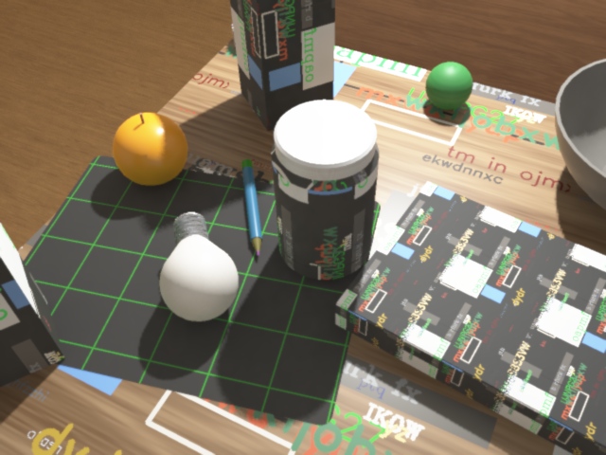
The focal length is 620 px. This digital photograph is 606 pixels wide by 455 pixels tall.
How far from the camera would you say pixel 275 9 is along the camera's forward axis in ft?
1.693

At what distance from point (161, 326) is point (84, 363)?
0.059 metres

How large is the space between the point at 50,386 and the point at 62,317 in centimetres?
5.7

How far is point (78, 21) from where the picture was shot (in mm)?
2505

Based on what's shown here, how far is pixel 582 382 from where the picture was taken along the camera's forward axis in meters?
0.399

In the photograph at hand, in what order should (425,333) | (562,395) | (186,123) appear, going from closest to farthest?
(562,395) < (425,333) < (186,123)

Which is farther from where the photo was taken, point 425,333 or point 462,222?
point 462,222

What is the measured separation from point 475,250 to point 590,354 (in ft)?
0.351

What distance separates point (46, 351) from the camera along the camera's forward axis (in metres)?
0.434

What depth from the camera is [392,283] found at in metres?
0.453

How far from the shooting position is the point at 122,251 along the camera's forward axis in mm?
514

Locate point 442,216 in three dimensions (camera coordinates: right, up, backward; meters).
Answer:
(0.111, 0.009, -0.494)

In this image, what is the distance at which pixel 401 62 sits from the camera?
39.19 inches

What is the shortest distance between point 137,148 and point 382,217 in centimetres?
21.3

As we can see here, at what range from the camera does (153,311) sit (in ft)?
1.557

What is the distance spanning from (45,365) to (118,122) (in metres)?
1.754

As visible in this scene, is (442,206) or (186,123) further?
(186,123)

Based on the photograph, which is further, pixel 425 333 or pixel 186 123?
pixel 186 123

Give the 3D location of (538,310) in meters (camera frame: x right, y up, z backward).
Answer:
(0.164, -0.058, -0.435)

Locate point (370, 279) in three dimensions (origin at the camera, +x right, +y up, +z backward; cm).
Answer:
(5.0, -3.8, -45.6)

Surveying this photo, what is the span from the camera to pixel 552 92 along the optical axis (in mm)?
911

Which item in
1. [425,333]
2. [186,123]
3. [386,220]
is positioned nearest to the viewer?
[425,333]

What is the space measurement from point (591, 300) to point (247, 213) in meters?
0.273
